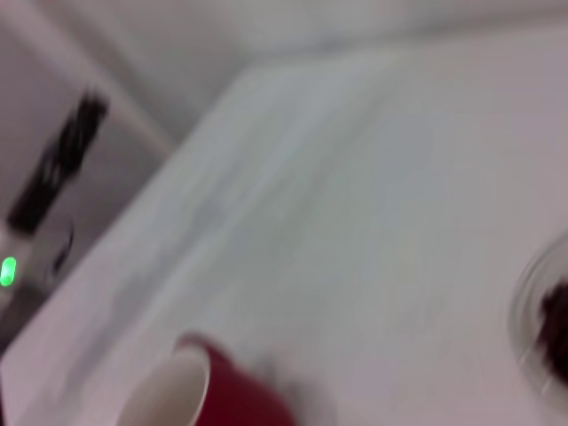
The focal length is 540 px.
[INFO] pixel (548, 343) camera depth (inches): 8
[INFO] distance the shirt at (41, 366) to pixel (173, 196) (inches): not in this picture
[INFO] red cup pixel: (221, 391)
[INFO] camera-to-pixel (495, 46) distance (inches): 18
